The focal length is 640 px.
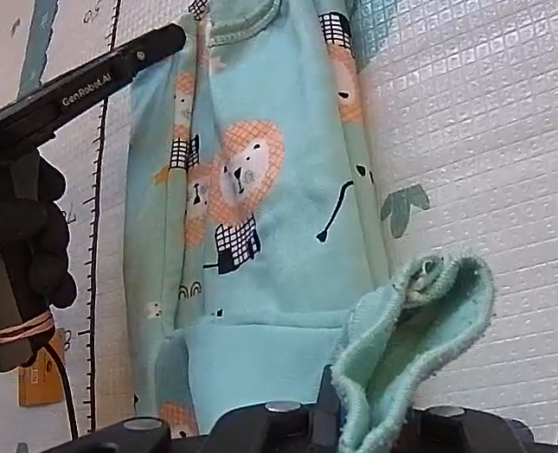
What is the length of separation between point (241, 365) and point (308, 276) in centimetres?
5.6

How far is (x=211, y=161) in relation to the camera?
0.364 m

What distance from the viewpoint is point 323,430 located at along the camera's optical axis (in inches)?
3.99

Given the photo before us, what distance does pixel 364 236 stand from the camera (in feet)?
0.883

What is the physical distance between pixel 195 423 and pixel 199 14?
25.7 cm

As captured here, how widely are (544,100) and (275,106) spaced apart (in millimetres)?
135

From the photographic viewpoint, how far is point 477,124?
271 mm

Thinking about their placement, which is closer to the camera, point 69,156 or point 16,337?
point 16,337

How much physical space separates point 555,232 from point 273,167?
0.138 meters

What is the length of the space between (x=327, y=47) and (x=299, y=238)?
0.097m

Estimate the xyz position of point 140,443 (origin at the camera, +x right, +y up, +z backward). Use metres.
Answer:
(-0.020, -0.030, -0.086)

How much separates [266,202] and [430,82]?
97 millimetres

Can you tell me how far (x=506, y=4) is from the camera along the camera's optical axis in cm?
27.2

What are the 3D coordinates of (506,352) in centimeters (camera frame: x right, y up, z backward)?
(8.9, -5.0, -23.9)

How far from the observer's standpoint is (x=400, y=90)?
304 mm

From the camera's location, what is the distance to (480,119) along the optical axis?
27.0 cm

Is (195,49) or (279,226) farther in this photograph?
(195,49)

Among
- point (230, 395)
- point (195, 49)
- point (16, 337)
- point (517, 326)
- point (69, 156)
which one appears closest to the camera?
point (517, 326)

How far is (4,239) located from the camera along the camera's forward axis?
343 mm

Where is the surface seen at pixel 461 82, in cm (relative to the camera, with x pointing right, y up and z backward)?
(8.2, 6.6, -28.1)

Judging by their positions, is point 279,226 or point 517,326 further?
point 279,226

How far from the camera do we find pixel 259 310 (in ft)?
0.977

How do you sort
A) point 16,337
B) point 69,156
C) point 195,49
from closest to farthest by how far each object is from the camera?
1. point 16,337
2. point 195,49
3. point 69,156
